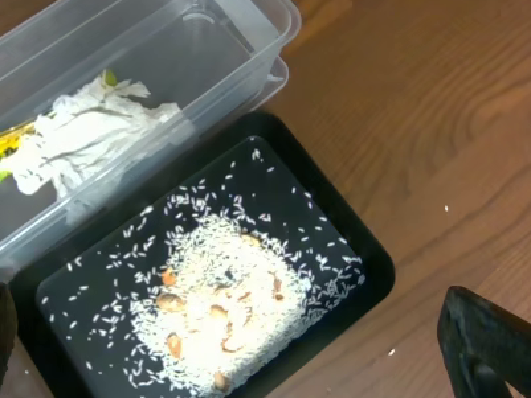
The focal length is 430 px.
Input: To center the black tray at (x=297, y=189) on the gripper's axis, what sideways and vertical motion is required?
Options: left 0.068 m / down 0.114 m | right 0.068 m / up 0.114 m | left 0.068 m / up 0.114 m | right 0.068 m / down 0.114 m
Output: right 0.068 m / down 0.114 m
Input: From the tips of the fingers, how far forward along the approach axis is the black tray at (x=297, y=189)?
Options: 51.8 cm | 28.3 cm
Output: 28.3 cm
